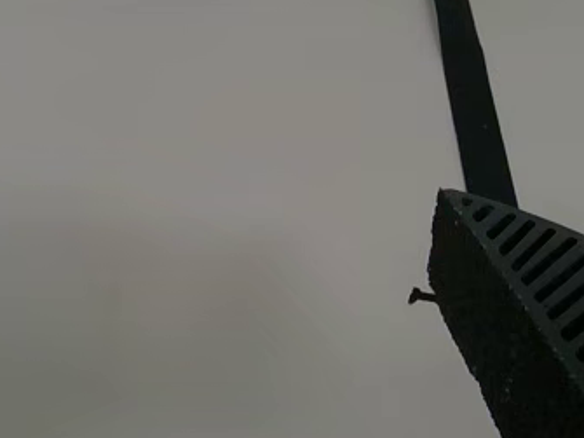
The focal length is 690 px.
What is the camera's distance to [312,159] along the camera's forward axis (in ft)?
1.172

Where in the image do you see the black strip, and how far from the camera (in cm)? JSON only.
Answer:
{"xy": [462, 56], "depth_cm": 41.2}

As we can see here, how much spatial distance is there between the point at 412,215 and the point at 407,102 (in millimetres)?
79

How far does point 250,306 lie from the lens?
0.303 meters

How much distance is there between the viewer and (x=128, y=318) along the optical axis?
0.968 feet

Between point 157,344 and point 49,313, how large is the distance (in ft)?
0.167

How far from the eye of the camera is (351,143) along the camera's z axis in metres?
0.365

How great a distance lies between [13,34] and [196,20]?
0.366 ft

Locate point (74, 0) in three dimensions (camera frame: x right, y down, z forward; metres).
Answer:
(-0.139, -0.139, 0.429)

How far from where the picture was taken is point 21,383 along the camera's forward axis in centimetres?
27.4

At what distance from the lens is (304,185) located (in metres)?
0.346

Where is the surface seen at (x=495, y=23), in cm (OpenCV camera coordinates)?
(12.7, -12.2, 43.4)

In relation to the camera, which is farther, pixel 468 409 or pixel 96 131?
pixel 96 131

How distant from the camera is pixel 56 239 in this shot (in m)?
0.317

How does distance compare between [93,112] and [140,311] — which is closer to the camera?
[140,311]

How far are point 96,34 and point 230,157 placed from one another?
13.1 centimetres

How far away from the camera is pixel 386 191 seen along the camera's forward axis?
1.139ft

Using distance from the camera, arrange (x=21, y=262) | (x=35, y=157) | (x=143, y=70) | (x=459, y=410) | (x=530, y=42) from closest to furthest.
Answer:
(x=459, y=410) < (x=21, y=262) < (x=35, y=157) < (x=143, y=70) < (x=530, y=42)
